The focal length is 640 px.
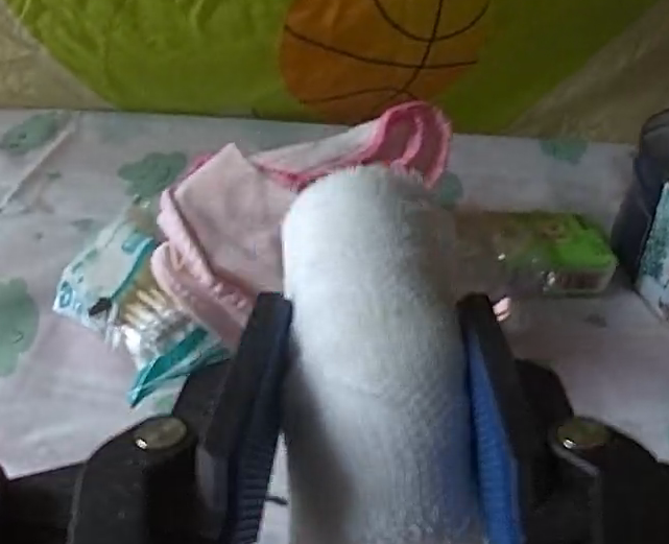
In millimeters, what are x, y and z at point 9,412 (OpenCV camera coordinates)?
(-134, 64, 238)

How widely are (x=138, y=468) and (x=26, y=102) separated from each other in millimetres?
477

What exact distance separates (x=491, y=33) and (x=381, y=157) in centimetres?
18.7

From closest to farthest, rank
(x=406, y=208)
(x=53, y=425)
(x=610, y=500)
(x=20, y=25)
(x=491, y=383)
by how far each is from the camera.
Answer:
1. (x=610, y=500)
2. (x=491, y=383)
3. (x=406, y=208)
4. (x=53, y=425)
5. (x=20, y=25)

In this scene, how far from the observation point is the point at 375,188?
11.9 cm

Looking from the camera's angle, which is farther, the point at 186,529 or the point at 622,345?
the point at 622,345

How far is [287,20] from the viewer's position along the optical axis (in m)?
0.405

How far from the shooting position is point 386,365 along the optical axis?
0.321 ft

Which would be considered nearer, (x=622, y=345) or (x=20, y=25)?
(x=622, y=345)

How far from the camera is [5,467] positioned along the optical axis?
21.6cm

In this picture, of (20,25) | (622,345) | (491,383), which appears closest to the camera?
(491,383)

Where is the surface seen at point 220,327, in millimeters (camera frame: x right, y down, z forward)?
(-42, 21, 232)

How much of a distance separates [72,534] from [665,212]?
0.319 meters

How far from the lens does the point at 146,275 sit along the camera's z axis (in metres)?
0.250

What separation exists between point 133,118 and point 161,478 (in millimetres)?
439

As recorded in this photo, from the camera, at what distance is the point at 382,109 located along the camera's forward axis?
1.555ft

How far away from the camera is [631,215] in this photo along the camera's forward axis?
0.344 m

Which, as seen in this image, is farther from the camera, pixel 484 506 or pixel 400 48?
pixel 400 48

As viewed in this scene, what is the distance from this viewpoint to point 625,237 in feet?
1.163

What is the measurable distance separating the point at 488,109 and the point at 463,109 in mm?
21

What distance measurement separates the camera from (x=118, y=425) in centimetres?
24.3

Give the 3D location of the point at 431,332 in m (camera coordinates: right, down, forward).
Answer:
(0.015, 0.010, 0.102)

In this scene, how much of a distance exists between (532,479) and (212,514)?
39 mm
